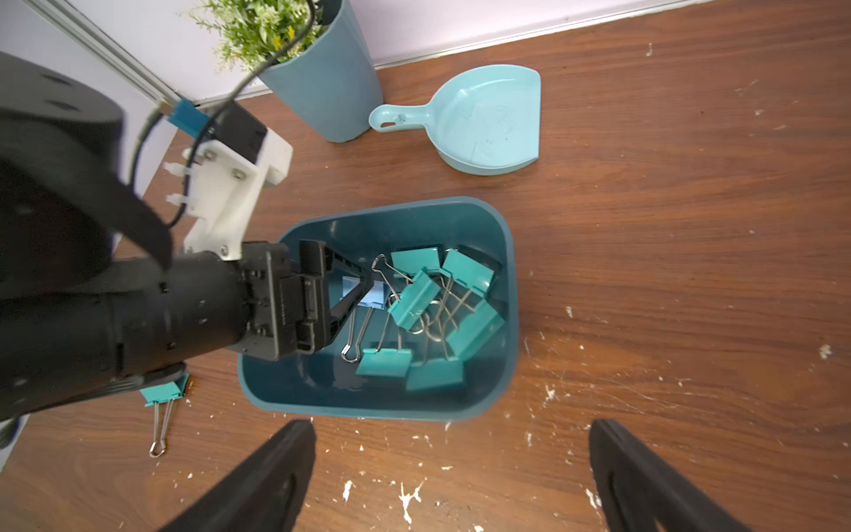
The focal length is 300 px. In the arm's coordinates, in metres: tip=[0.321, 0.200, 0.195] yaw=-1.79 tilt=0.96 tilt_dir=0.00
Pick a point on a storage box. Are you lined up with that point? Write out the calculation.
Storage box: at (512, 299)
Where the gripper would land if lowered vertically: (499, 431)
Offset right in the image ~ 0.024 m
Offset up in the image ~ 0.080 m
Image right, in the arm's axes = (cos(yaw), sin(yaw)) = (cos(-1.79), sin(-1.79)) = (-0.217, -0.976)
Image up, in the arm's axes = (-sin(yaw), cos(yaw)) = (0.976, -0.217)
Move = offset right * image right + offset up * image up = 0.024 * (-0.217, -0.976) + 0.080 * (0.976, -0.217) = (0.073, -0.041) m
Target = tip + move = (0.321, 0.200) + (0.073, -0.041) = (0.394, 0.159) m
Distance to move = sqrt(0.073**2 + (-0.041)**2) = 0.084 m
Lined up (within 0.02 m)? 0.084 >= 0.02, so no
